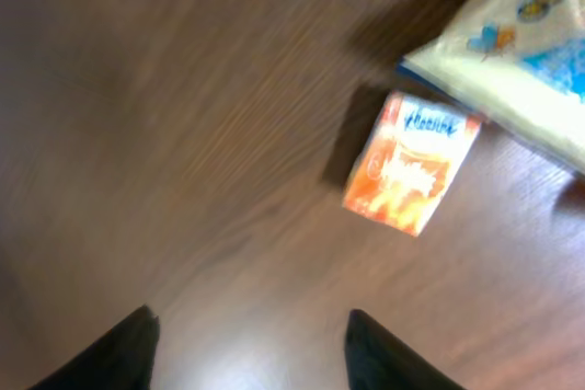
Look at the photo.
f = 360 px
In this image, the depth of the orange Kleenex tissue pack is roughly 8.0 inches.
In the real world, the longest dimension of the orange Kleenex tissue pack is about 3.0 inches.
Edge to edge, the orange Kleenex tissue pack spans 2.1 inches.
